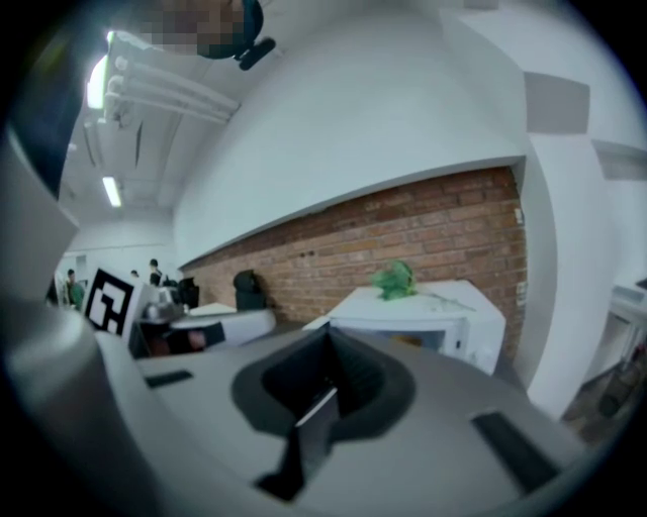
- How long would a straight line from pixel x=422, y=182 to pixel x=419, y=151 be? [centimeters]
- 15 cm
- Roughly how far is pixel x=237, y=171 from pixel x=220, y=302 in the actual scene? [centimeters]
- 161 cm
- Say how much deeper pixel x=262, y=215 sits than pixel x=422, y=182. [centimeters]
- 33 cm
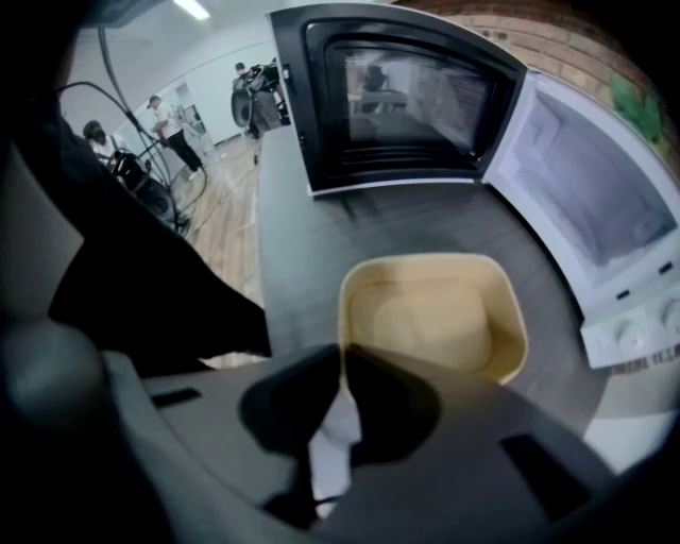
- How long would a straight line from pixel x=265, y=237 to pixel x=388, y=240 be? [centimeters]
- 18 cm
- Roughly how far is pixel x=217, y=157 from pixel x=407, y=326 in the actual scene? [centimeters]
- 435 cm
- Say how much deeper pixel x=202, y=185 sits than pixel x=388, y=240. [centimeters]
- 180 cm
